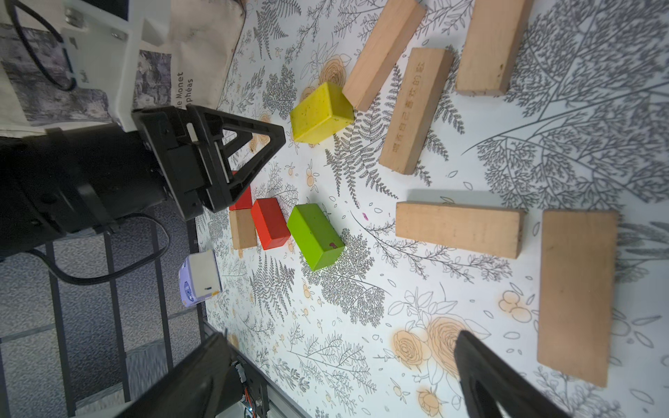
Question: By how much should the gripper move forward to bring its tips level with the long tan block at column 460, row 230?
Answer: approx. 64 mm

Question: What's the left-right separation from the fingertips to the long tan block at column 460, row 230?
Answer: 76 mm right

